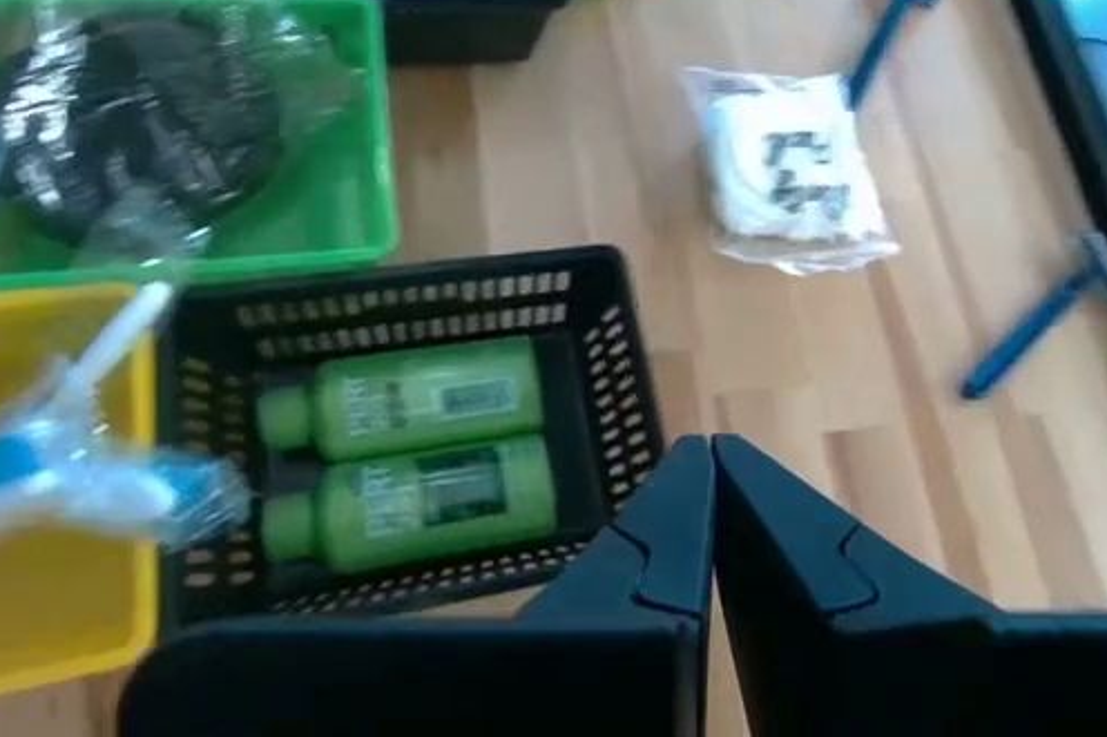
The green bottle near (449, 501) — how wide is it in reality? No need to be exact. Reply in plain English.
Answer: About 36 mm.
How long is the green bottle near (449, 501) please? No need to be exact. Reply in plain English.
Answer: About 100 mm, I think.
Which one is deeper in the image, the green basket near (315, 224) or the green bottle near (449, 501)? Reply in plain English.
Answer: The green basket, I'd say.
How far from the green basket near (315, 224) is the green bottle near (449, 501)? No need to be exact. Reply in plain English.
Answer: Just about 132 mm.
